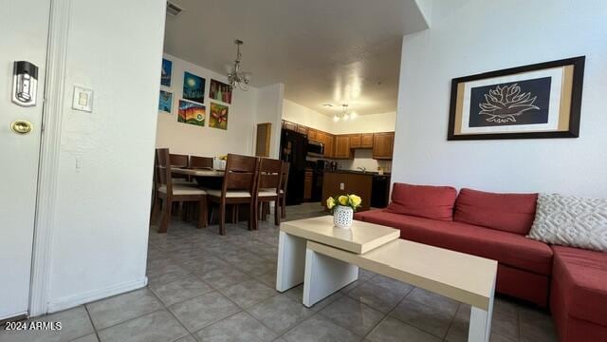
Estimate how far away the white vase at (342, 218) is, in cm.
157.6
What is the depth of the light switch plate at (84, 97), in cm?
122.3
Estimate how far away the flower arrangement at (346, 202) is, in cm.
159.1
